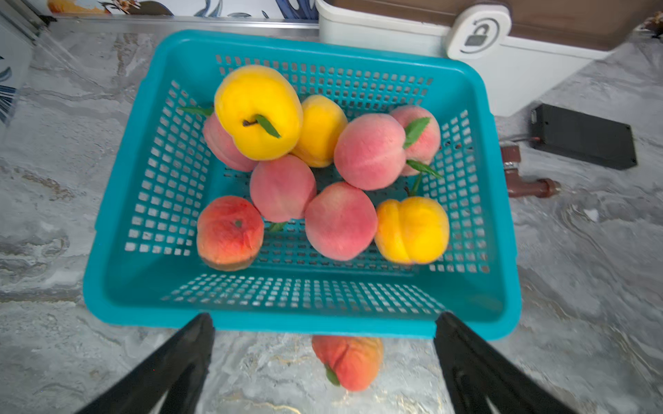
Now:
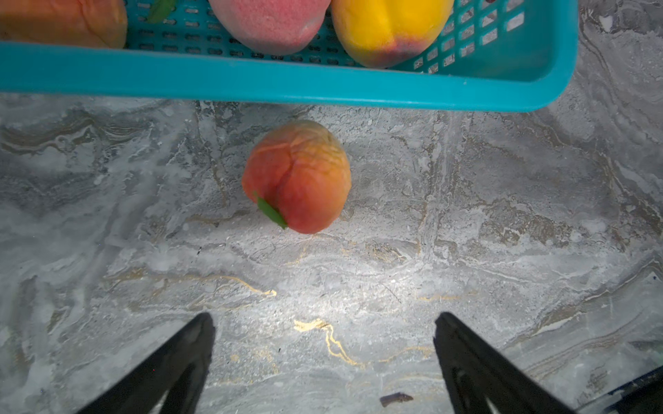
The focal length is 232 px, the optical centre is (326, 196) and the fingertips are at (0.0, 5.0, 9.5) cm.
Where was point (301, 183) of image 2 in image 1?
[351, 360]
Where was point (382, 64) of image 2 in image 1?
[403, 267]
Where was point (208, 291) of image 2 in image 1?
out of view
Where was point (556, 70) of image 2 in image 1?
[507, 316]
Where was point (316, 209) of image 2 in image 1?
[360, 376]
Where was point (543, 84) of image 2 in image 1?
[500, 324]
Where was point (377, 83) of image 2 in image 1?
[397, 327]
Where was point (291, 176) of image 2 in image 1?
[346, 355]
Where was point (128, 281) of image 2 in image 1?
[229, 401]
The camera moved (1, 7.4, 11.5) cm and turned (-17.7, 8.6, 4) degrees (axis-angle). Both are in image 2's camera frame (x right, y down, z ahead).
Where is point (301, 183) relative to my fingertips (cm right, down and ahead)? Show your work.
Match in image 1: (351, 360)
Lens distortion: small, but non-square pixels can throw off triangulation
Depth by eye ≈ 12.6 cm
Right of the camera = (x − centre x) × depth / focal length = (301 − 326) × 12.6 / 232 = -1.4 cm
Down from the camera = (y − centre y) × depth / focal length = (183 − 196) × 12.6 / 232 = -0.7 cm
From the fingertips = (right, down, depth) − fingertips = (-1.4, -0.7, 12.6) − (0.0, 5.0, 9.5) = (-1.4, -5.7, 3.1) cm
If I closed now, would that point be between the fingertips? no
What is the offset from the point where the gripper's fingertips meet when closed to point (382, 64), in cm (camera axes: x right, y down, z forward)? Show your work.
Match in image 1: (403, 267)
Lens distortion: small, but non-square pixels can throw off triangulation
Depth by eye ≈ 17.0 cm
Right of the camera ≈ 4.1 cm
Down from the camera ≈ -9.0 cm
From the fingertips = (right, down, depth) − fingertips = (4.1, -9.0, 17.0) − (0.0, 5.0, 9.5) = (4.1, -14.0, 7.5) cm
If I closed now, would that point be between the fingertips? no
